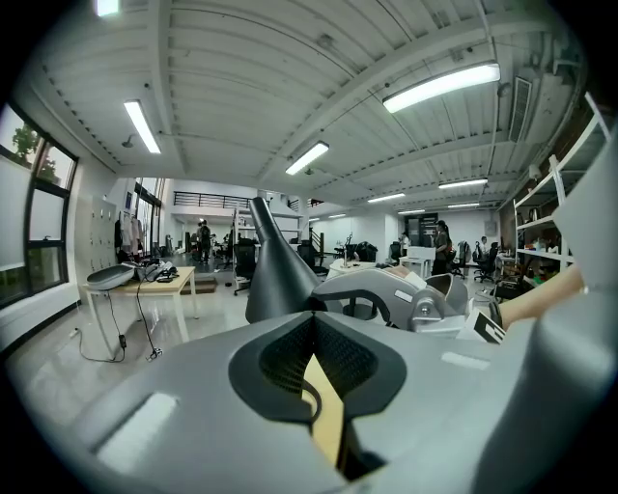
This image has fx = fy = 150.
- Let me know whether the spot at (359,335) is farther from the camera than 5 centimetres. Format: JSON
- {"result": true}
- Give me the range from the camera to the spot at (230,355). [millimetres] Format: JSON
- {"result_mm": 52}
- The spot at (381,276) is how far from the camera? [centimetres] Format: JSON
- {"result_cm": 11.1}
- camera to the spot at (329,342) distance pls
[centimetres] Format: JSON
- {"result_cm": 8.4}
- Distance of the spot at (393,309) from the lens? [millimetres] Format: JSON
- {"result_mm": 97}
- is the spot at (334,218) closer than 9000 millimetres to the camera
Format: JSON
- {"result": true}
